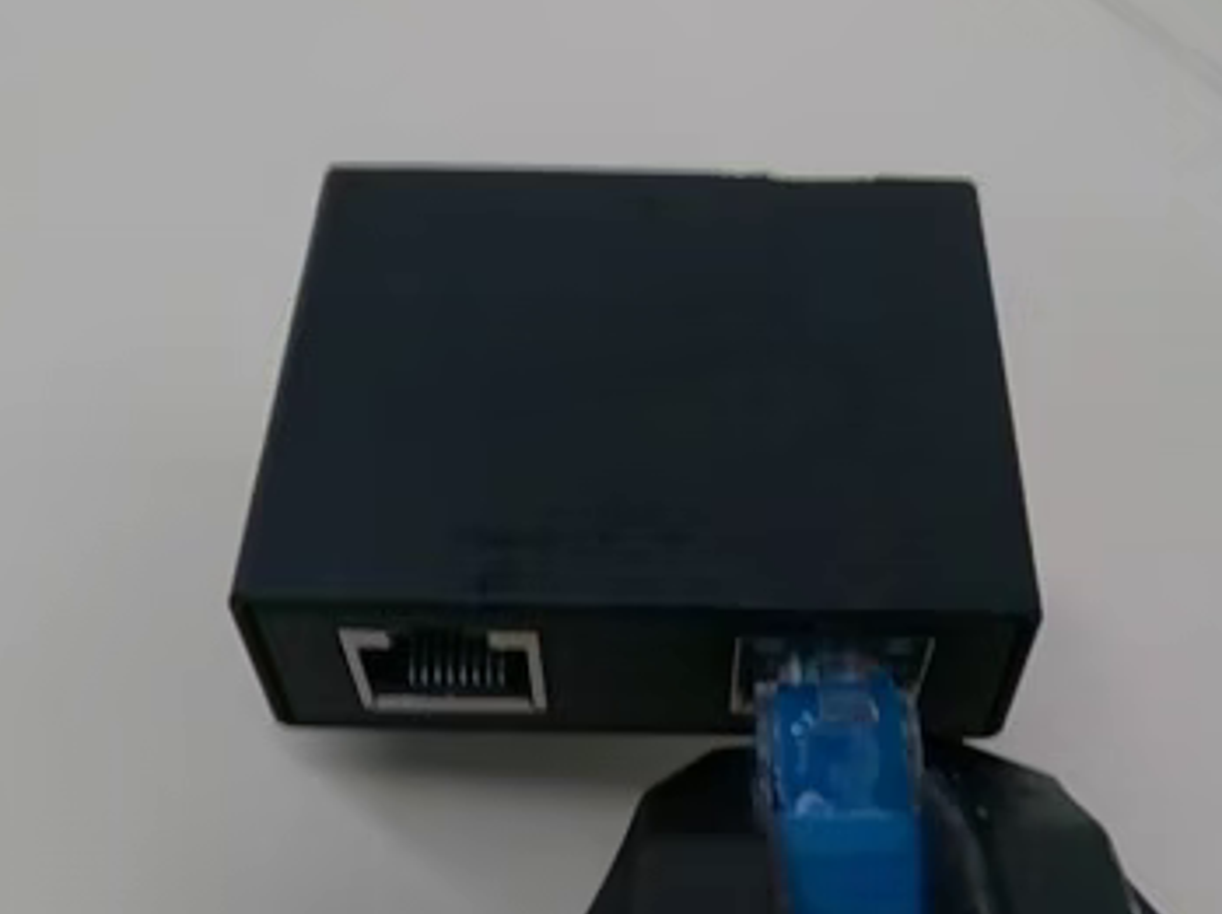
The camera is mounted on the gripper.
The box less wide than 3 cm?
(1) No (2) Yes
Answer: 1
